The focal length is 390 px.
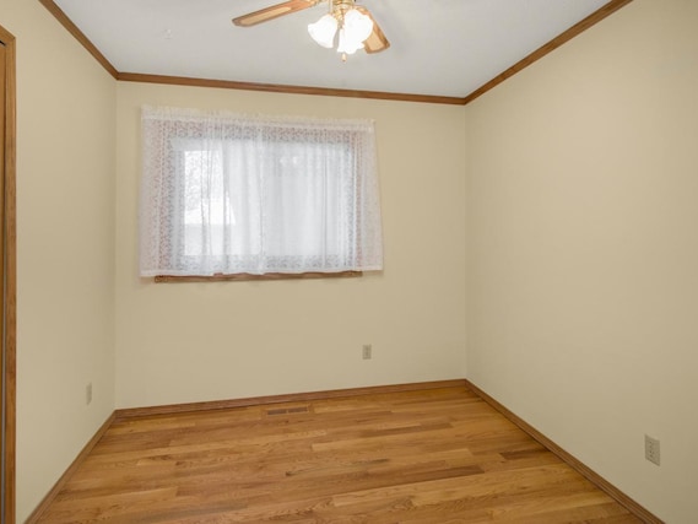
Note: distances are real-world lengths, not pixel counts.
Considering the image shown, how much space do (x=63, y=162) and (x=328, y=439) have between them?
2269mm

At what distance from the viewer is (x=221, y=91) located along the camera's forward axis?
299 centimetres

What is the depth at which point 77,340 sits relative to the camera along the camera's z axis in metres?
2.28

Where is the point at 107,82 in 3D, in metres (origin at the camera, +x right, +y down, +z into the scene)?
(-1.66, -1.23, 2.67)

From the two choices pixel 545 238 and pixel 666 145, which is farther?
pixel 545 238

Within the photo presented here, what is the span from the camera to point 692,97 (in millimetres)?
1653

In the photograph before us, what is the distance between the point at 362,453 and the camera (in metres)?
2.44

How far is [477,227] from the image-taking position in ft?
10.9

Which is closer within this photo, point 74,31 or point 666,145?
point 666,145

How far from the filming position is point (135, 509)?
1.92m

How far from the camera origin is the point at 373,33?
187cm

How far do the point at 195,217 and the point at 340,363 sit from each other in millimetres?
1640

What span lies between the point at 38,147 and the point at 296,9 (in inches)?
54.2

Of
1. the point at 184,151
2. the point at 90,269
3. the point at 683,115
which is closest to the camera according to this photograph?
the point at 683,115

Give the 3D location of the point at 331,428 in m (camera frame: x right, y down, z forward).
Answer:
(-0.12, 1.17, 2.74)

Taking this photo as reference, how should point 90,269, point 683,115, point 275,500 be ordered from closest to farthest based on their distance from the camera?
1. point 683,115
2. point 275,500
3. point 90,269

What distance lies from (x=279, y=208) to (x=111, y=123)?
1299mm

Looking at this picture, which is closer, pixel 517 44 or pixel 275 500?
pixel 275 500

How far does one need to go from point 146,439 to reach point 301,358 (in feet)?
3.93

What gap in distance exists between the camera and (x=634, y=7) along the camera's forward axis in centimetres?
190

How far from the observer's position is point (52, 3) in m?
1.94

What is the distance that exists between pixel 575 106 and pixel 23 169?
2864 mm

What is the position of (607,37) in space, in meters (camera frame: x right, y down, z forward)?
(1.36, -1.18, 2.05)
